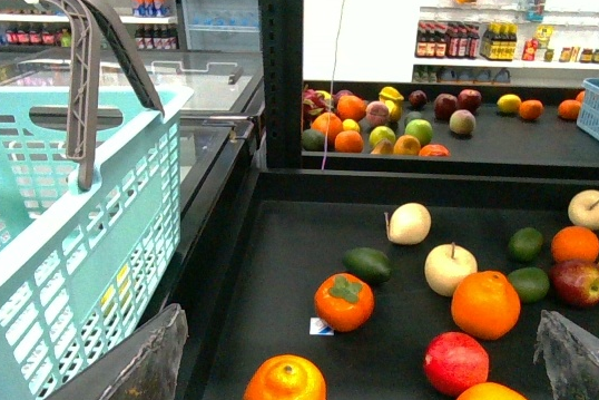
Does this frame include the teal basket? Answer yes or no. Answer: yes
